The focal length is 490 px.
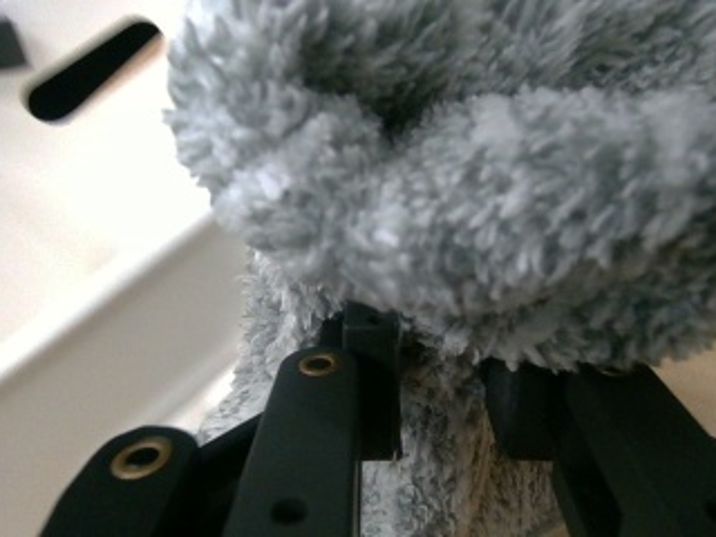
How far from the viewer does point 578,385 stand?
0.067 meters

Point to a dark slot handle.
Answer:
[88, 68]

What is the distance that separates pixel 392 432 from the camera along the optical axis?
79 millimetres

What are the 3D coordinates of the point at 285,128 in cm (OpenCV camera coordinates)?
(-0.9, -1.7, 6.1)

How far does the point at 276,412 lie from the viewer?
6.3 cm

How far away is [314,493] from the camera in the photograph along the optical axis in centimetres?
5.0

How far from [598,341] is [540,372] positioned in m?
0.010

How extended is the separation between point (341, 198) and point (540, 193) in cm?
2.4

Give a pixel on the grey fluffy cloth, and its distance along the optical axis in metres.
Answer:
(497, 211), 0.056 metres

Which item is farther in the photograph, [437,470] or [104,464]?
[437,470]

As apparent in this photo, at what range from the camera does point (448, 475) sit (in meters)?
0.087

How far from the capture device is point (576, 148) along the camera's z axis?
5.4cm

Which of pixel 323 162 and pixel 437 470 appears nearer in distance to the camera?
pixel 323 162

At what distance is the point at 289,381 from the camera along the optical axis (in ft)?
0.230

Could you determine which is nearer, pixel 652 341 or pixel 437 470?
pixel 652 341

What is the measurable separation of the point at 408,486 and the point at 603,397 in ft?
0.135

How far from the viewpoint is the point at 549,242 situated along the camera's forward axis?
56 millimetres

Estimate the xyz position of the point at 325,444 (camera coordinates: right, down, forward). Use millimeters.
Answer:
(-4, 21, 57)
